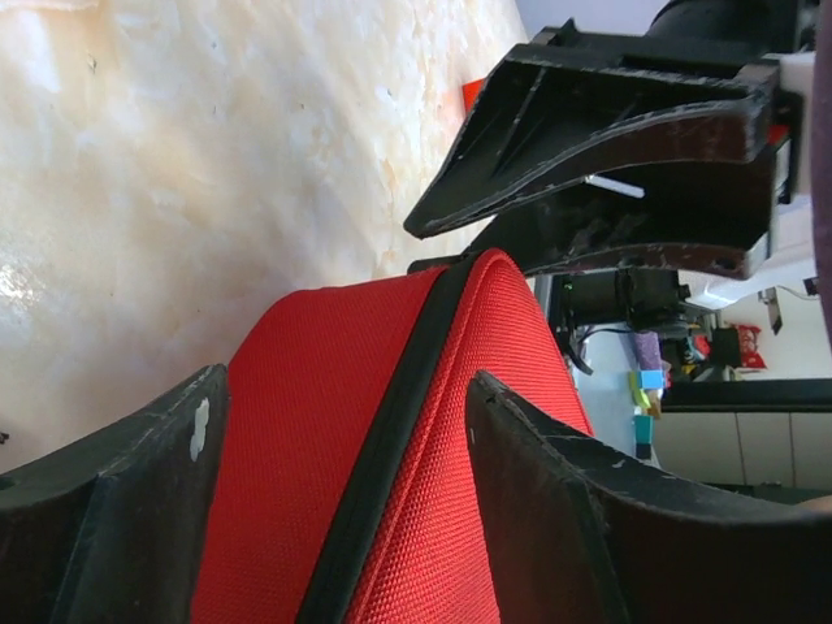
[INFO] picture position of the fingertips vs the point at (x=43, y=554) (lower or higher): higher
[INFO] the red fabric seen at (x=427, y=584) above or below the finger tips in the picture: below
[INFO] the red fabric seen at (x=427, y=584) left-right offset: 2 centimetres to the right
